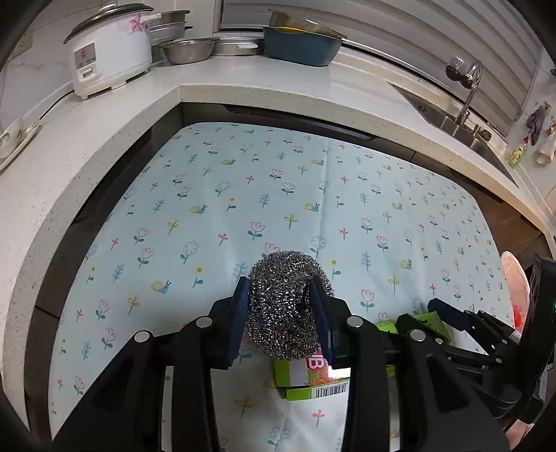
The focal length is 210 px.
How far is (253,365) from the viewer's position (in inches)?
5.79

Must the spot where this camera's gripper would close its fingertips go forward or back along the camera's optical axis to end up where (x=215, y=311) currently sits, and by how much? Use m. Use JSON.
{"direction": "back", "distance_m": 0.047}

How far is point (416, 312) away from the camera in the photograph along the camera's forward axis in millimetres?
184

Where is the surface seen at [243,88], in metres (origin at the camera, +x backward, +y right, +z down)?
(-0.316, -0.062, -0.241)

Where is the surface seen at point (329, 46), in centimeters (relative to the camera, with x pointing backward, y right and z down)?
(-45.3, 15.1, -53.1)

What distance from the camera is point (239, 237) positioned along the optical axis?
8.64 inches

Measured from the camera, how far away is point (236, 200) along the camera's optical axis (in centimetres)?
25.0

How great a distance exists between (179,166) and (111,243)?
0.482ft

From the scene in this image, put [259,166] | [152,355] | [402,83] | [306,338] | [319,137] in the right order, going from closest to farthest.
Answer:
[152,355], [306,338], [259,166], [319,137], [402,83]

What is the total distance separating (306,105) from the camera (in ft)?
1.08

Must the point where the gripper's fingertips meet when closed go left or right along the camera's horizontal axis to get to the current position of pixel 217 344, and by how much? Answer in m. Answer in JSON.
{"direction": "left", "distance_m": 0.022}

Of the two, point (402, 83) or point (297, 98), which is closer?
point (297, 98)

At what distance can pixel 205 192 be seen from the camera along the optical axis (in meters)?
0.25

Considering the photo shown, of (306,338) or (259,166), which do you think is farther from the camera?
(259,166)

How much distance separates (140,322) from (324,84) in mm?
516

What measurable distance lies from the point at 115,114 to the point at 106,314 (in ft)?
0.98

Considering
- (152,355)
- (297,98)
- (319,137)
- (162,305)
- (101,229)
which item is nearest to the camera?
(152,355)

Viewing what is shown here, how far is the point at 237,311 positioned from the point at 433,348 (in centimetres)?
8.0

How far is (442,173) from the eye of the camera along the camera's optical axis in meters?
0.37

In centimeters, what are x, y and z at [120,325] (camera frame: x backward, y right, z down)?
(-14.4, -14.9, 9.4)

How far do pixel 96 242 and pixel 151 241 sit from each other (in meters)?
0.09

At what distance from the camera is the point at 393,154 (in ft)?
1.24

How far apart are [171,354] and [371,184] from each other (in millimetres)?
318

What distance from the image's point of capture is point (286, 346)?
0.11 metres

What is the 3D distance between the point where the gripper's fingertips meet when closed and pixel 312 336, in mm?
40

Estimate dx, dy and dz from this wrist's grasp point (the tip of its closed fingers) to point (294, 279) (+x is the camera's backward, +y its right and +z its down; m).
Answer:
(0.008, 0.009, -0.003)

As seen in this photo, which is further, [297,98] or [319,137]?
[319,137]
